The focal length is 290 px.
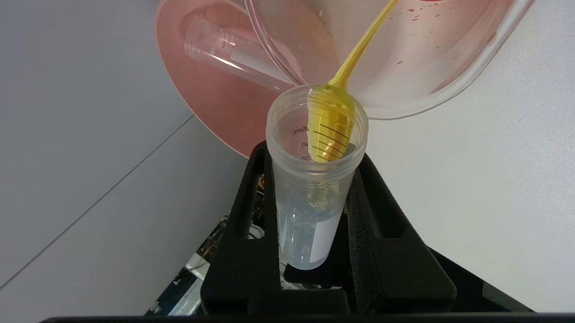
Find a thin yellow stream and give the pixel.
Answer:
[359,49]

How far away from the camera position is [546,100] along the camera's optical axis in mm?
169

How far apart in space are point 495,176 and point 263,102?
207 millimetres

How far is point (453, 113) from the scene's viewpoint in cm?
20.9

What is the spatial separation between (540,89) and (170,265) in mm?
689

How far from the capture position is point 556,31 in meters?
0.145

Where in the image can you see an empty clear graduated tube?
(228, 49)

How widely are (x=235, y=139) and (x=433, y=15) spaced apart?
7.25 inches

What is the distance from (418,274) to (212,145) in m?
0.489

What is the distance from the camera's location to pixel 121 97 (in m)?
0.299

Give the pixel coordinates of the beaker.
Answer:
(418, 76)

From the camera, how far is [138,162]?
0.376 meters

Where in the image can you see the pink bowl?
(201, 93)

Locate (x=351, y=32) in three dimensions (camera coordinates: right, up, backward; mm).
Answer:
(48, 93, -211)

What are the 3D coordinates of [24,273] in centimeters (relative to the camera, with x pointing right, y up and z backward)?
(-28.2, -12.4, -31.2)

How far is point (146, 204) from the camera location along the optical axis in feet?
1.444

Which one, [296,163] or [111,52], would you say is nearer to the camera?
[296,163]

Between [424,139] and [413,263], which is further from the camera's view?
[424,139]

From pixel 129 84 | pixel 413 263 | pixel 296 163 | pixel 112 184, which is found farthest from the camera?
pixel 112 184

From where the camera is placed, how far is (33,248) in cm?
30.4

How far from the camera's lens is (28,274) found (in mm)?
317
